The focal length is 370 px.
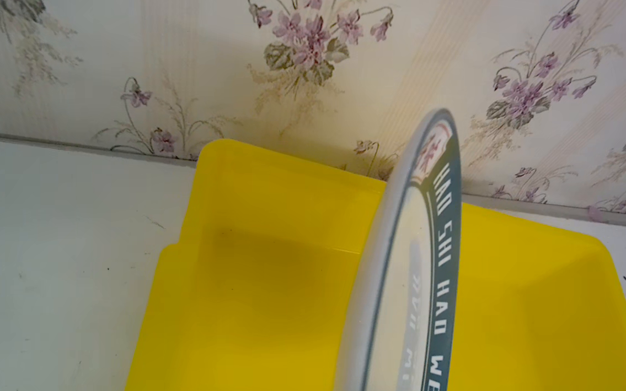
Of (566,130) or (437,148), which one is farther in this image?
(566,130)

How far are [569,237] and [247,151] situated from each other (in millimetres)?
287

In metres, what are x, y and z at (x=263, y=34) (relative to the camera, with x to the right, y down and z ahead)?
(-0.038, -0.118, 0.311)

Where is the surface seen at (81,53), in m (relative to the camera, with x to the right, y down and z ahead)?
(-0.175, -0.099, 0.305)

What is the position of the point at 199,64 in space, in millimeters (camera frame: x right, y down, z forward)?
(-92, -99, 322)

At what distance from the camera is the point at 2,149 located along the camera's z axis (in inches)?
12.36

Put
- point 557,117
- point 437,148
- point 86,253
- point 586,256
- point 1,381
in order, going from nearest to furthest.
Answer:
point 437,148, point 1,381, point 86,253, point 586,256, point 557,117

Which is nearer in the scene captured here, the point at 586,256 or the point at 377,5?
the point at 377,5

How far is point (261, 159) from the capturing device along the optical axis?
0.260 m

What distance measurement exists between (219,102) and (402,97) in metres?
0.172

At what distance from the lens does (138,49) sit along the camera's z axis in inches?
12.14

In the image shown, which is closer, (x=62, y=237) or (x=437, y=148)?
(x=437, y=148)

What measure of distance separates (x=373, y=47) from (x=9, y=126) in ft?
1.025

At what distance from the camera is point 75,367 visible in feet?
0.822

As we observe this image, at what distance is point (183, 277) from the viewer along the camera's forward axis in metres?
0.205

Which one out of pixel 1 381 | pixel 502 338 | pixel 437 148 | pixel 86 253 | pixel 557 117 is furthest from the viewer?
pixel 557 117

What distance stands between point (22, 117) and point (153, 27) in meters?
0.138

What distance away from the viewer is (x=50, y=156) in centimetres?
32.3

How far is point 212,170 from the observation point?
0.245m

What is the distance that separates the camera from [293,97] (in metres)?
0.352

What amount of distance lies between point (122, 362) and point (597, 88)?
496 mm

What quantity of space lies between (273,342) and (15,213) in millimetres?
215

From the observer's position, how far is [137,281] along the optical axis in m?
0.290
